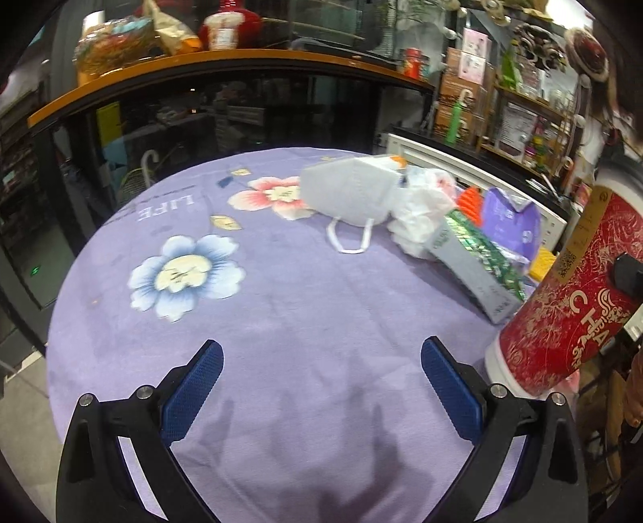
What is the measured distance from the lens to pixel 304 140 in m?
1.54

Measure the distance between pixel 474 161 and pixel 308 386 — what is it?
914 millimetres

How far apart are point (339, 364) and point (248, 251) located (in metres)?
0.16

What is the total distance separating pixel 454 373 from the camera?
7.8cm

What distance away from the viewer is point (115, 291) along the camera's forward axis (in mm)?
208

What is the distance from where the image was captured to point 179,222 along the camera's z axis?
1.026ft

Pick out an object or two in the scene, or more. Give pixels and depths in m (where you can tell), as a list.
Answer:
- purple floral cloth [281, 302]: 0.222 m
- red vase [237, 15]

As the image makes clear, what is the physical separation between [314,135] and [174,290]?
1.63 metres

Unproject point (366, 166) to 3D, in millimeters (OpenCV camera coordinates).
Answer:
(49, -115, 256)

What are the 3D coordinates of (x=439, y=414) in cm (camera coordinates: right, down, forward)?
(8.8, 10.9, 14.6)

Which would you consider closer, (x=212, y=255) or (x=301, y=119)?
(x=212, y=255)

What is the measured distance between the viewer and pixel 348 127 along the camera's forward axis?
1447 millimetres

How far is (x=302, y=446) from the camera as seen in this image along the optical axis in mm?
130

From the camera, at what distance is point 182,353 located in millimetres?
172

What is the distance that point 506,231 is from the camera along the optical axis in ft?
0.94

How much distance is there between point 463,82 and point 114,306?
4.376ft

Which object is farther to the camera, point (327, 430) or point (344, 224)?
point (344, 224)

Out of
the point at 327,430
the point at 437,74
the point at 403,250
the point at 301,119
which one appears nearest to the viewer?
the point at 327,430
